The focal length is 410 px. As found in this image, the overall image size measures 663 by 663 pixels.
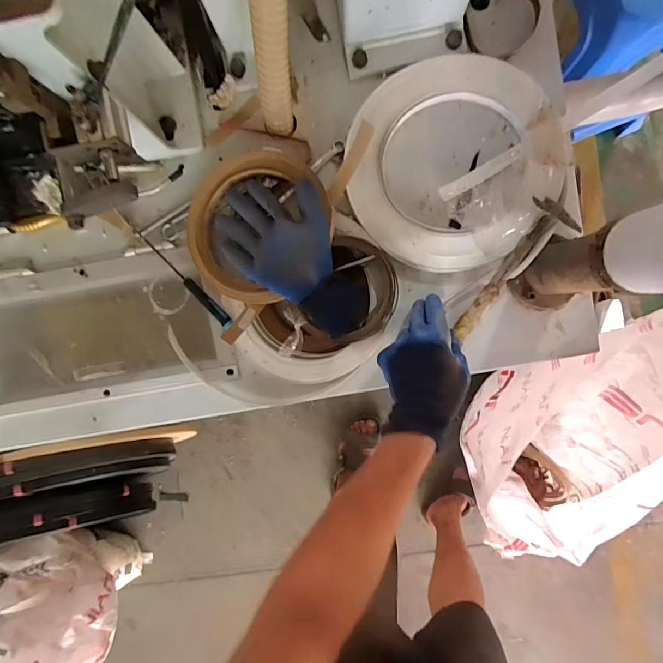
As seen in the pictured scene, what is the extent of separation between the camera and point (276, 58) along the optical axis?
442 mm

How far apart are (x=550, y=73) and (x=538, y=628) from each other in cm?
130.8

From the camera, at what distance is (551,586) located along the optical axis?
111.6 cm

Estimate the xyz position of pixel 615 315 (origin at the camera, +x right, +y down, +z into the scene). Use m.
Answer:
(0.687, -0.038, 0.999)

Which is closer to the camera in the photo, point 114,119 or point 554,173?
point 114,119

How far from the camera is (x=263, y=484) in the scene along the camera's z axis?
113.7 cm

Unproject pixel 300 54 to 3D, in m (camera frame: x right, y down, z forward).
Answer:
(-0.040, -0.352, 0.526)

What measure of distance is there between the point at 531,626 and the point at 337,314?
114.5 cm

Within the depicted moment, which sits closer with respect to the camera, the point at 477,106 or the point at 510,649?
the point at 477,106

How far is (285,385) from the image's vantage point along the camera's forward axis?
56.7 centimetres

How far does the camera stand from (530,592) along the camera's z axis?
1119 mm

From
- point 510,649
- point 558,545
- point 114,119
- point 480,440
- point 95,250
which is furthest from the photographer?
point 510,649

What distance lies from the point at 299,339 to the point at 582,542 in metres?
0.416

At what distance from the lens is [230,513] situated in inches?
45.14

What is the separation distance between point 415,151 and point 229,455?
2.972ft

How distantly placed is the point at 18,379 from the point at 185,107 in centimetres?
43.3

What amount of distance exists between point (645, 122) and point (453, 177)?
870 mm

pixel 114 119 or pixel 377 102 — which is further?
pixel 377 102

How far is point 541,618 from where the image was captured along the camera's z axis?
1119 mm

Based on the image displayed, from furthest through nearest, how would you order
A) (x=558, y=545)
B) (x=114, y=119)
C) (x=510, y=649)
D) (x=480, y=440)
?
1. (x=510, y=649)
2. (x=480, y=440)
3. (x=558, y=545)
4. (x=114, y=119)

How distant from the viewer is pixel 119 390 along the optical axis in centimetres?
57.2

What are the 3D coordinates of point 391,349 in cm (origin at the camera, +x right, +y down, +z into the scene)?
(7.0, 2.1, 48.3)

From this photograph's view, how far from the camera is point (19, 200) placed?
0.524 m
